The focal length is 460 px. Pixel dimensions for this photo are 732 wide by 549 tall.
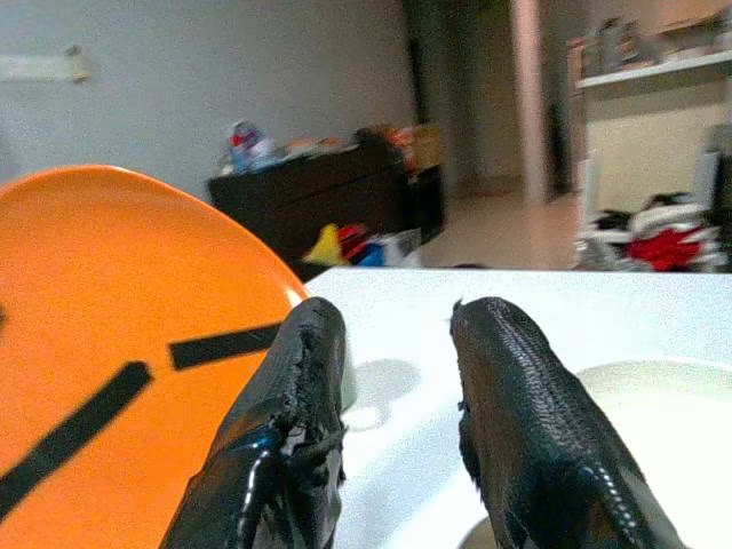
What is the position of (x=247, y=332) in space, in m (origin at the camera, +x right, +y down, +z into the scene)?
(-0.068, 0.035, 0.265)

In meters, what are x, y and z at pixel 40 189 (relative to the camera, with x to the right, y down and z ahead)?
(-0.179, -0.045, 0.254)

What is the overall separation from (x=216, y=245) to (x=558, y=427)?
0.26m

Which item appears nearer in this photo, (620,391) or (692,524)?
(692,524)

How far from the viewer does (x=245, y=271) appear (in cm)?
27.9

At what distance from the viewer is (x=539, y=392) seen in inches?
2.59

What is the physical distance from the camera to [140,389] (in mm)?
238

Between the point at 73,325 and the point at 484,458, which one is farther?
the point at 73,325

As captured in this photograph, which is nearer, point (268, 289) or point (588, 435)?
point (588, 435)

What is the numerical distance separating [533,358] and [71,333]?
0.24 m

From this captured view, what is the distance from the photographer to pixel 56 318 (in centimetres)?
23.7

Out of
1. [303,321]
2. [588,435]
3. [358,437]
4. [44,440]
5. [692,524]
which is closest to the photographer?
[588,435]

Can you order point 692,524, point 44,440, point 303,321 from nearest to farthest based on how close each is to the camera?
point 303,321 → point 44,440 → point 692,524

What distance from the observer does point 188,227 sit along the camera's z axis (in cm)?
28.6

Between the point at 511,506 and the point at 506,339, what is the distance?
0.085ft

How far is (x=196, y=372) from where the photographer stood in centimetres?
25.2

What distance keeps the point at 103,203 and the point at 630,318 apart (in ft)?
1.72

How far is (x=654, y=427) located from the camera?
309mm

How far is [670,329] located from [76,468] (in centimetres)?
52.9

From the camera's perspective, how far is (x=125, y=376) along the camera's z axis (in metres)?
0.24

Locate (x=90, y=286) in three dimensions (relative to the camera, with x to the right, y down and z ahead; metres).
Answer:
(-0.150, 0.008, 0.253)

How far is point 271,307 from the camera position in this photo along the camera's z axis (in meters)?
0.27
